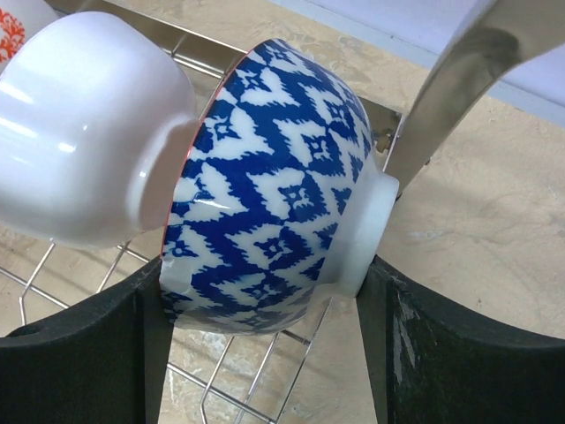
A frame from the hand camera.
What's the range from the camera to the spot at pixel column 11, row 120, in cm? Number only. 13.2
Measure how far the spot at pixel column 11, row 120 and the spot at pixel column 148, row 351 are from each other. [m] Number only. 0.097
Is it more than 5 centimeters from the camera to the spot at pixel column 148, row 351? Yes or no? Yes
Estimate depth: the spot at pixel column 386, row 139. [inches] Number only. 10.6
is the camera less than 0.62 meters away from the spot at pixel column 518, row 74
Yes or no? Yes
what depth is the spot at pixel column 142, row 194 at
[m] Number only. 0.152
